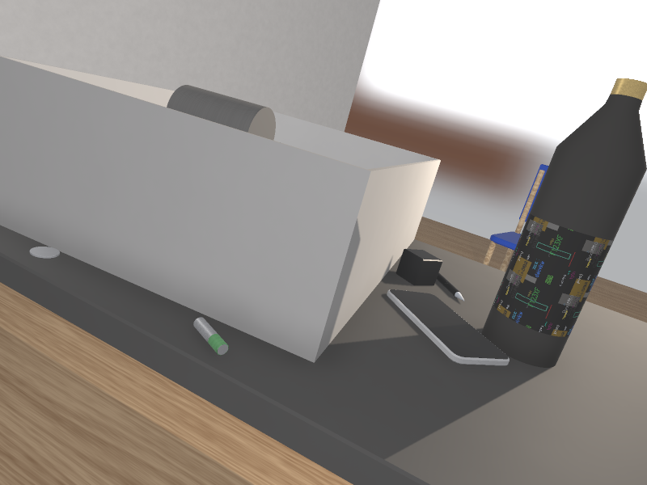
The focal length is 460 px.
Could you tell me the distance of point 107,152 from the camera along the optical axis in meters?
0.42

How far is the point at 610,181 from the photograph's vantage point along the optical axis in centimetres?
45.0

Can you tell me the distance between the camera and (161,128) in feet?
1.31

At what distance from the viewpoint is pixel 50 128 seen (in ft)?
1.45

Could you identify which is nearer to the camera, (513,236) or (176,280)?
(176,280)

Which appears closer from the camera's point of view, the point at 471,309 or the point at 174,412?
the point at 471,309

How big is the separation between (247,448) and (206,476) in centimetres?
13.4

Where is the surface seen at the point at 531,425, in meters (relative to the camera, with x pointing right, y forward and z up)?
(0.178, 0.390, -0.156)

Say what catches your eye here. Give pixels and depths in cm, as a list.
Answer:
- phone (448, 329): 52.0 cm
- battery (211, 336): 37.1 cm
- coin (44, 252): 45.0 cm
- bottle (570, 230): 46.9 cm

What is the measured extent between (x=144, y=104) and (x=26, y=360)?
3.649ft

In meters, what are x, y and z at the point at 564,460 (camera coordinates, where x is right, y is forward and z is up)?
(0.187, 0.354, -0.169)

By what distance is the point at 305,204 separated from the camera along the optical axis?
36.9cm

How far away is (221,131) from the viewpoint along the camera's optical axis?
1.252 feet

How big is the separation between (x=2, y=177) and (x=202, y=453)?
82.1 cm

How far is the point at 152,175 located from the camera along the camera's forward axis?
1.352ft

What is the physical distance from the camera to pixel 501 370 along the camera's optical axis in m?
0.47

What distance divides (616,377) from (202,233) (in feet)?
1.64

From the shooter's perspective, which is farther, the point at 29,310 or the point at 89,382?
the point at 29,310
